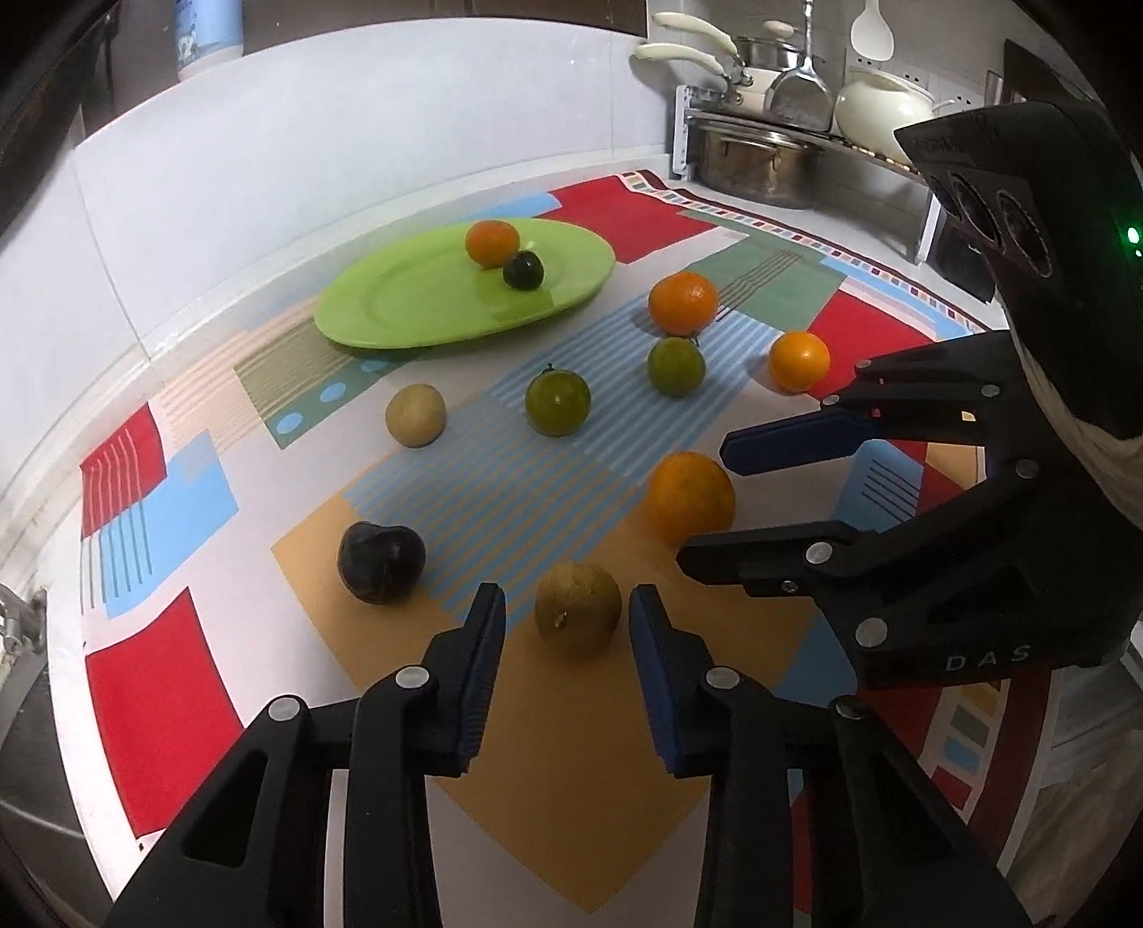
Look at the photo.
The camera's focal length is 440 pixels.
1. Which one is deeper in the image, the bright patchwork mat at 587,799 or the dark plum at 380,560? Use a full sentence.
Comparing the dark plum at 380,560 with the bright patchwork mat at 587,799, the object at greater depth is the dark plum.
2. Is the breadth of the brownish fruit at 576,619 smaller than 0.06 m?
Yes.
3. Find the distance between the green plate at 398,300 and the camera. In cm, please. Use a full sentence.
The green plate at 398,300 is at a depth of 28.0 cm.
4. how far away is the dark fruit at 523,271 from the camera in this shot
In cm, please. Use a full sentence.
The distance from the camera to the dark fruit at 523,271 is 26.2 cm.
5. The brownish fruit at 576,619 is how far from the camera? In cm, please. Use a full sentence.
The brownish fruit at 576,619 appears at a camera distance of 11.6 cm.
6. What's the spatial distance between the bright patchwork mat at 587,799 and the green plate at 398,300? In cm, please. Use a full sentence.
The 3D distance between the bright patchwork mat at 587,799 and the green plate at 398,300 comes to 31.2 cm.
